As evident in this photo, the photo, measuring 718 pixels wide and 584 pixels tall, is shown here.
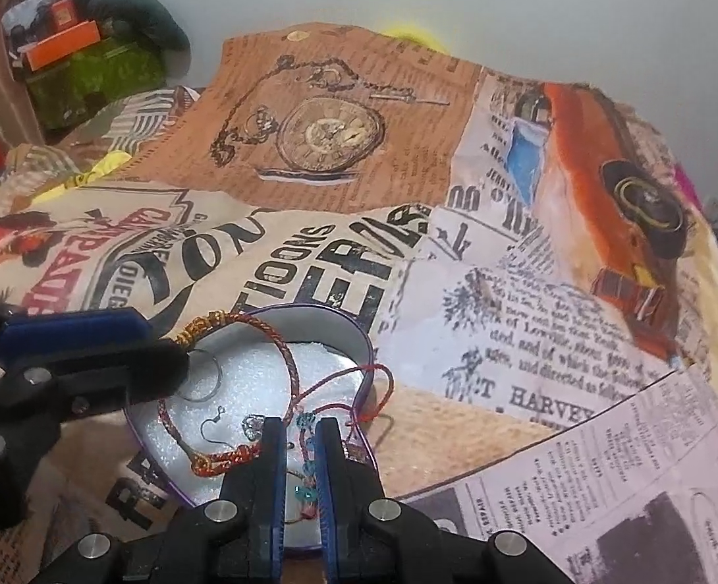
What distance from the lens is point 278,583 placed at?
61 millimetres

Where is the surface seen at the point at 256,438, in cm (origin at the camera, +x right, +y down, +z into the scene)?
(-3.7, 5.4, 14.0)

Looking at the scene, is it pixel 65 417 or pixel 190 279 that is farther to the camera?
pixel 190 279

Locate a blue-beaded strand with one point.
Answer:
(306, 493)

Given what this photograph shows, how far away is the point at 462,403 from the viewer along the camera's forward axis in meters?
0.177

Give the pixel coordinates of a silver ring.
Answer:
(201,381)

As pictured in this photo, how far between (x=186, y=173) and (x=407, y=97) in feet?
0.982

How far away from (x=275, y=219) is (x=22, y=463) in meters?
0.269

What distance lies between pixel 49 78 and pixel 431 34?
137.2 centimetres

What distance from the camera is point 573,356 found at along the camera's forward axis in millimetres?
193

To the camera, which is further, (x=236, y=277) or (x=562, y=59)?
(x=562, y=59)

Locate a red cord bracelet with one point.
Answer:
(372, 384)

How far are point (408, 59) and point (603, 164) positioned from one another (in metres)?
0.339

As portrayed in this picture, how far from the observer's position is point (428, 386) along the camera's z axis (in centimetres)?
18.2

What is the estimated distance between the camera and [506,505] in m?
0.144

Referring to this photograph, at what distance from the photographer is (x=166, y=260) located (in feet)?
0.831

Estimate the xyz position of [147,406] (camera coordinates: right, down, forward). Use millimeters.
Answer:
(-78, 42, 133)

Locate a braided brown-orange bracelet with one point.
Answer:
(290, 368)

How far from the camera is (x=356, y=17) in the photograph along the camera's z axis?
114.2 cm

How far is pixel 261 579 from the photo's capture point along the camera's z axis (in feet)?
0.194

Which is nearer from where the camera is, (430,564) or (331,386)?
(430,564)

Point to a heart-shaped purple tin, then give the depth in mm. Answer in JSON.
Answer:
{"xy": [352, 345], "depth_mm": 164}
